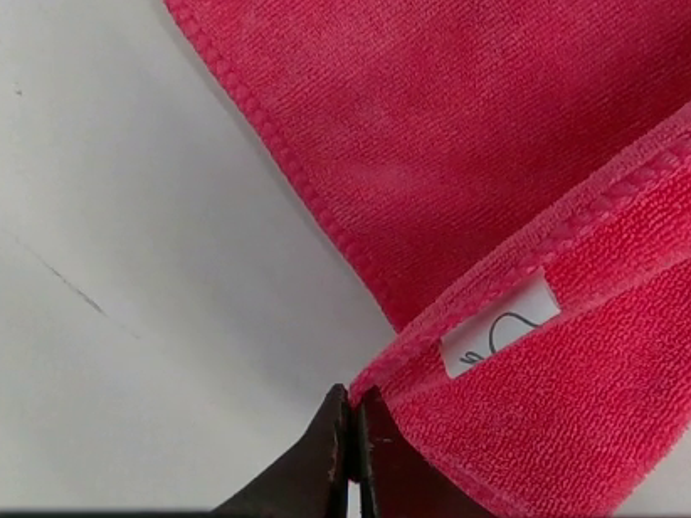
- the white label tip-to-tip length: 1.1 in
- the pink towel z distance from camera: 5.8 in
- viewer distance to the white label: 5.3 in
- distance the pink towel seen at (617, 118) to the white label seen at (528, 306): 2.0 in
